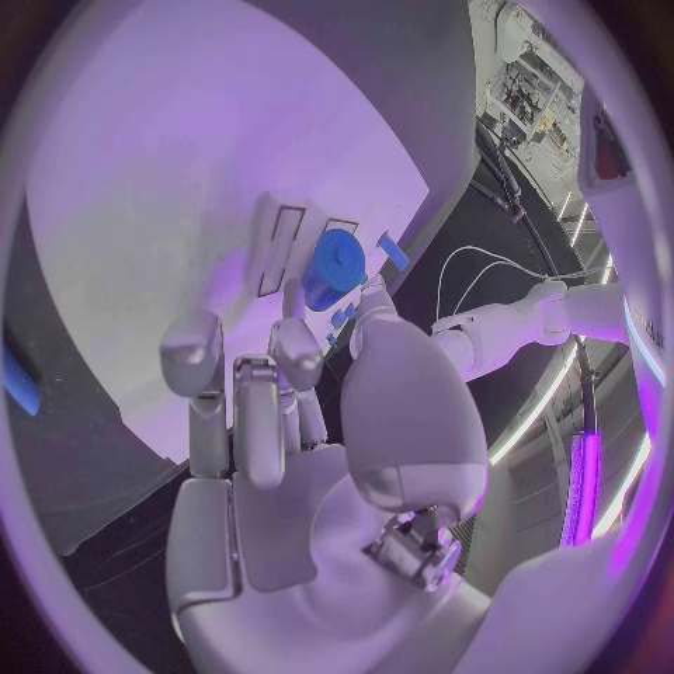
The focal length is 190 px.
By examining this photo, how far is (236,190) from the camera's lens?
0.243 feet

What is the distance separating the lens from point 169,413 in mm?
139

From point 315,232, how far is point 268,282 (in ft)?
0.148

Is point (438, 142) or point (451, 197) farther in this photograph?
point (451, 197)

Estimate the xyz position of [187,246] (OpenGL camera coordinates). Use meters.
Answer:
(-0.069, 0.035, -0.073)

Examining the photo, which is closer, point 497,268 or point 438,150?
point 438,150

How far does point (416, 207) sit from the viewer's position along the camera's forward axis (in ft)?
0.860

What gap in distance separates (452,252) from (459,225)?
85 mm

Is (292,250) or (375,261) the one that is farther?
(375,261)

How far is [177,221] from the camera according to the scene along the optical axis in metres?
0.061

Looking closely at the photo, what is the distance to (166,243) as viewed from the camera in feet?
0.206

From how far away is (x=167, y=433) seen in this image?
0.154 m

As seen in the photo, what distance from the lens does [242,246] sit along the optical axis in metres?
0.099

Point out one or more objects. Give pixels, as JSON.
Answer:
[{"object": "cylinder", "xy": [336, 268]}]

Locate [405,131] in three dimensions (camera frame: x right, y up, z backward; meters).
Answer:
(0.067, 0.147, -0.123)

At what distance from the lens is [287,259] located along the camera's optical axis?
0.124 m

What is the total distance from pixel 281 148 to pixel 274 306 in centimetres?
11.1

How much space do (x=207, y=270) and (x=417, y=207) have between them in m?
0.308
